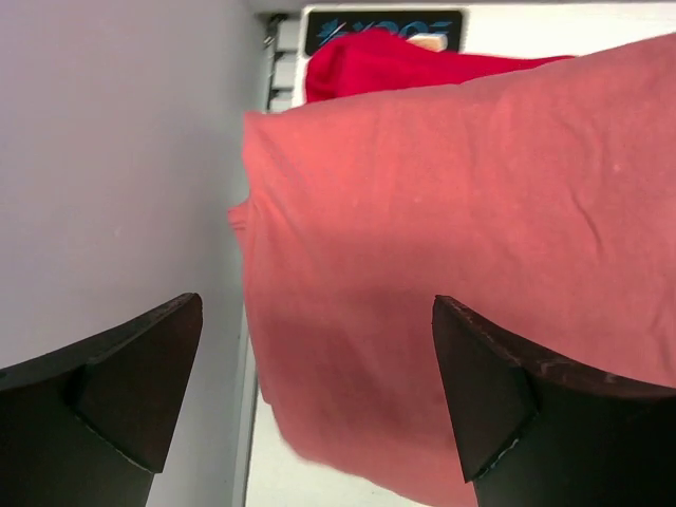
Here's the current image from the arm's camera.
depth at the dusty-red cloth at <475, 211>: 21 cm
range to the spot at <39, 136>: 16 cm
the spot at <389, 217> distance to camera: 21 cm
the spot at <114, 118> distance from lens: 20 cm
